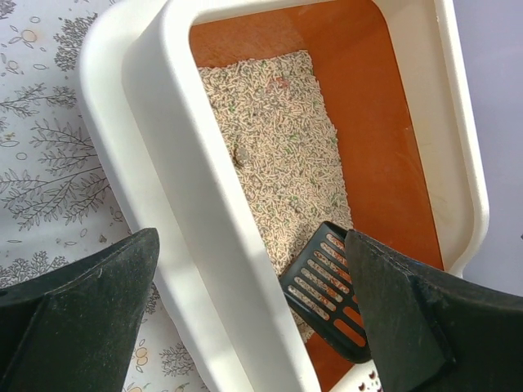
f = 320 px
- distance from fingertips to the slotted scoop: 209 millimetres.
